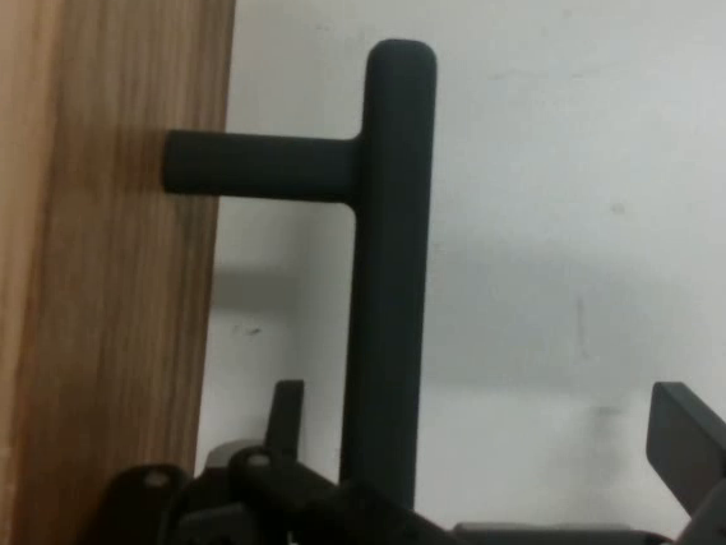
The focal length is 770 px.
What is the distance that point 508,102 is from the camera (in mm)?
236

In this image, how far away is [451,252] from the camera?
0.23m

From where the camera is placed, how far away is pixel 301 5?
0.797 feet

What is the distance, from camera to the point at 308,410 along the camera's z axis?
23.0 cm

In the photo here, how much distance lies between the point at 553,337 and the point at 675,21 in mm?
102

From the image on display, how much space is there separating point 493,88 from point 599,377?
9.2 cm

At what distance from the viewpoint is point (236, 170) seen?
0.459 ft

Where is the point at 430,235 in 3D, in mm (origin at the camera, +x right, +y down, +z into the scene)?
(20, -11, 234)

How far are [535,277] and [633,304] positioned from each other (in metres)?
0.03

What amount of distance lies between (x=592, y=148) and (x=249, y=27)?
0.369ft

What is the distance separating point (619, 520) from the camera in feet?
0.73

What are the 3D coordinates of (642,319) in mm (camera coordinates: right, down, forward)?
(81, 14, 227)

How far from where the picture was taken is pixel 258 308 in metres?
0.23

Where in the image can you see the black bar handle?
(389, 277)

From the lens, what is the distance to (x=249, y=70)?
0.795ft
